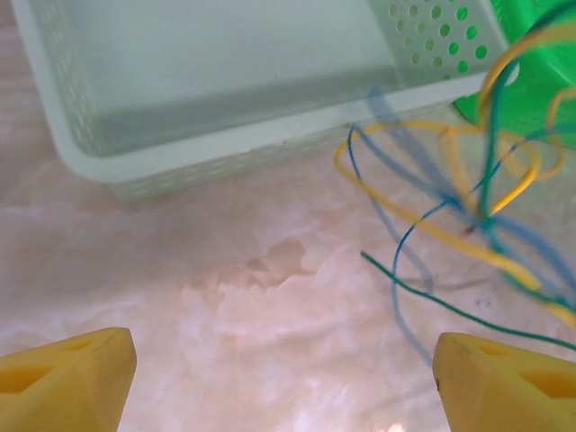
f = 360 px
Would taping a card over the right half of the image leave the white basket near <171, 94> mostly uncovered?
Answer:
Yes
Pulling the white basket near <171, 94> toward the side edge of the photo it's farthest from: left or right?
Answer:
Right
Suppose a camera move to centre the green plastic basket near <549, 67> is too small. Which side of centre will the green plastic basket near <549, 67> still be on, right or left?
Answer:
Right
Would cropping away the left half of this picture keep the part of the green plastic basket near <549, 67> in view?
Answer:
Yes
